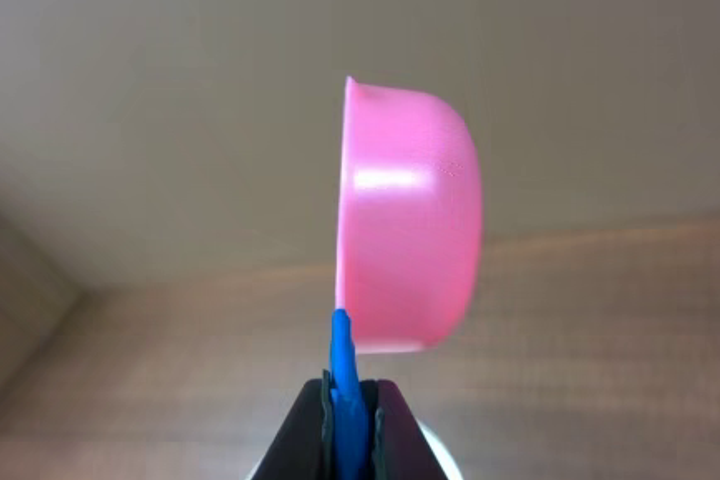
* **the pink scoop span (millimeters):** 62
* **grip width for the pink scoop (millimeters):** 31
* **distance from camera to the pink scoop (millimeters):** 116
